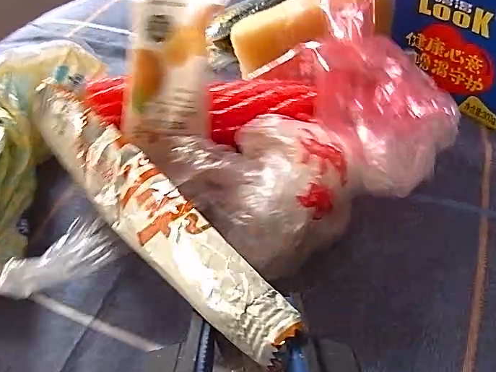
- To drag the long snack wrapper away from the centre of the photo, which way should it be pulled, left or right?
= left
- If the camera swivels sideways, in which direction, right or left, is the long snack wrapper lost before it is ever centred?
= right
